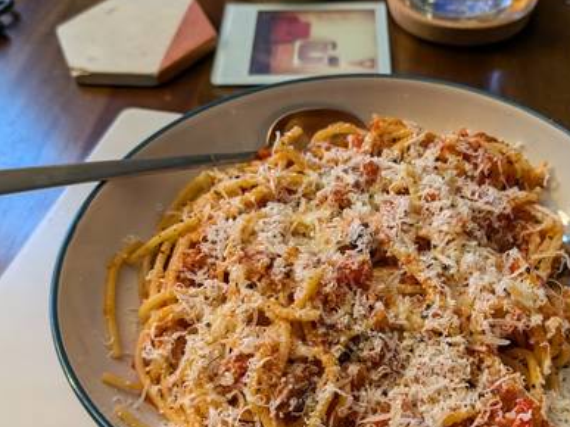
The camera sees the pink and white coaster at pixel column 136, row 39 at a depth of 0.535 metres.
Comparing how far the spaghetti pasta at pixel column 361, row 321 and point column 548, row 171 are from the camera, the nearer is the spaghetti pasta at pixel column 361, row 321.
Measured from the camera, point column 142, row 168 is 0.410 metres away.
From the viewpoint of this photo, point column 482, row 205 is 0.402 metres away.
